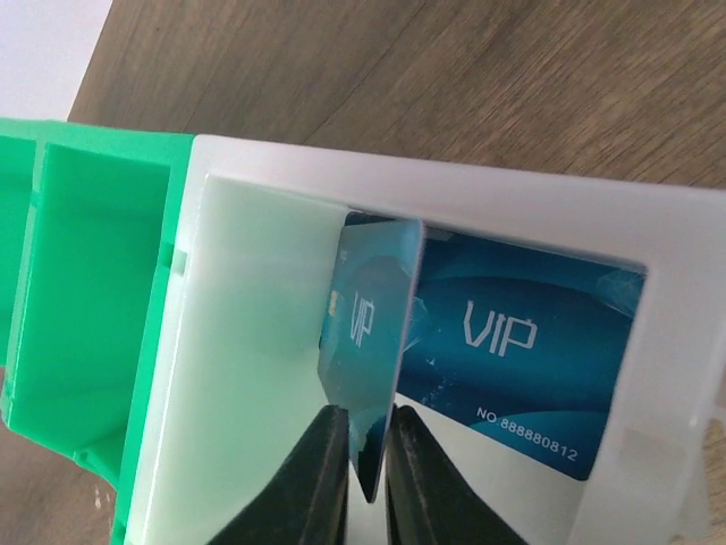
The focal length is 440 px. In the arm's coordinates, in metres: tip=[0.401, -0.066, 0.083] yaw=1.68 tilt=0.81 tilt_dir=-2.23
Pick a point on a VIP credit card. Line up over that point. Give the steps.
VIP credit card: pixel (520, 329)
Where the gripper would land: (457, 401)
Offset right in the image ≈ 0.019 m
Offset up in the image ≈ 0.021 m
Image right, in the arm's axes = (cos(yaw), sin(yaw)) = (cos(1.68), sin(1.68)) = (-0.109, 0.994)
Image up, in the arm's axes = (-sin(yaw), cos(yaw)) = (-0.994, -0.109)
Move = offset right · image right + offset up · image up = 0.019 · (-0.109, 0.994) + 0.021 · (-0.994, -0.109) = (-0.023, 0.017) m
Target = tip + move = (0.401, -0.066) + (-0.023, 0.017) = (0.378, -0.049) m
Length of the move = √((-0.023)² + 0.017²) = 0.029 m
Lined up to begin with (within 0.02 m)? 0.029 ≥ 0.02, so no
